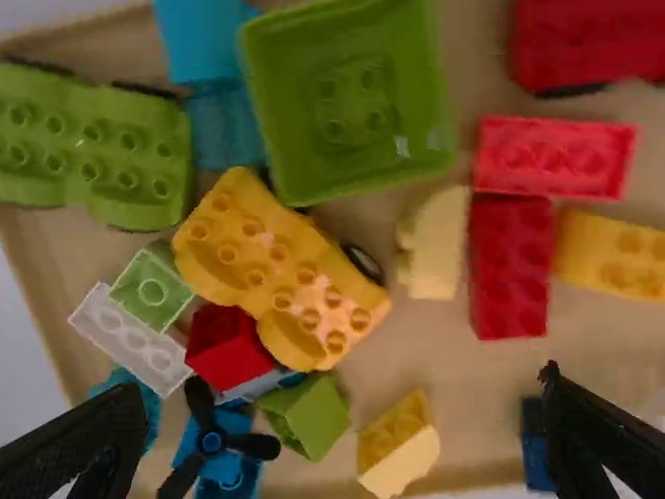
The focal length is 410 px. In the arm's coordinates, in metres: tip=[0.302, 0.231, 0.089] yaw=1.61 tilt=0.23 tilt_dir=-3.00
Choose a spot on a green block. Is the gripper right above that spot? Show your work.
Green block: at (308, 413)
Going straight down, the gripper lands at: (347, 286)
Gap right in the picture ≈ -0.020 m
Gap up in the picture ≈ -0.065 m
Picture right, in the arm's axes = (cos(yaw), sin(yaw)) = (cos(1.61), sin(1.61)) = (-0.039, 0.999)
Picture up, in the arm's axes = (-sin(yaw), cos(yaw)) = (-0.999, -0.039)
Move = gap right × picture right + gap up × picture up = -0.020 × (-0.039, 0.999) + (-0.065) × (-0.999, -0.039) = (0.066, -0.017) m
Target = tip + move = (0.302, 0.231) + (0.066, -0.017) = (0.368, 0.214) m
Length of the move = √(0.066² + (-0.017)²) = 0.068 m
Lined up (within 0.02 m)? 0.068 ≥ 0.02, so no
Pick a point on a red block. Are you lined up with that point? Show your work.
Red block: at (530, 156)
Going straight down, the gripper lands at: (347, 286)
Gap right in the picture ≈ 0.078 m
Gap up in the picture ≈ 0.056 m
Picture right, in the arm's axes = (cos(yaw), sin(yaw)) = (cos(1.61), sin(1.61)) = (-0.039, 0.999)
Picture up, in the arm's axes = (-sin(yaw), cos(yaw)) = (-0.999, -0.039)
Move = gap right × picture right + gap up × picture up = 0.078 × (-0.039, 0.999) + 0.056 × (-0.999, -0.039) = (-0.059, 0.076) m
Target = tip + move = (0.302, 0.231) + (-0.059, 0.076) = (0.243, 0.307) m
Length of the move = √((-0.059)² + 0.076²) = 0.096 m
Lined up (within 0.02 m)? 0.096 ≥ 0.02, so no
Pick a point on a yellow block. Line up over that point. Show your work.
Yellow block: at (247, 254)
Going straight down, the gripper lands at: (347, 286)
Gap right in the picture ≈ -0.043 m
Gap up in the picture ≈ 0.015 m
Picture right, in the arm's axes = (cos(yaw), sin(yaw)) = (cos(1.61), sin(1.61)) = (-0.039, 0.999)
Picture up, in the arm's axes = (-sin(yaw), cos(yaw)) = (-0.999, -0.039)
Move = gap right × picture right + gap up × picture up = -0.043 × (-0.039, 0.999) + 0.015 × (-0.999, -0.039) = (-0.013, -0.044) m
Target = tip + move = (0.302, 0.231) + (-0.013, -0.044) = (0.289, 0.187) m
Length of the move = √((-0.013)² + (-0.044)²) = 0.046 m
Lined up already (within 0.02 m)? 0.046 ≥ 0.02, so no
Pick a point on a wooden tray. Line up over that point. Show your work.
Wooden tray: at (606, 340)
Going straight down, the gripper lands at: (347, 286)
Gap right in the picture ≈ 0.134 m
Gap up in the picture ≈ -0.037 m
Picture right, in the arm's axes = (cos(yaw), sin(yaw)) = (cos(1.61), sin(1.61)) = (-0.039, 0.999)
Picture up, in the arm's axes = (-sin(yaw), cos(yaw)) = (-0.999, -0.039)
Move = gap right × picture right + gap up × picture up = 0.134 × (-0.039, 0.999) + (-0.037) × (-0.999, -0.039) = (0.032, 0.135) m
Target = tip + move = (0.302, 0.231) + (0.032, 0.135) = (0.334, 0.366) m
Length of the move = √(0.032² + 0.135²) = 0.139 m
Lined up already (within 0.02 m)? 0.139 ≥ 0.02, so no
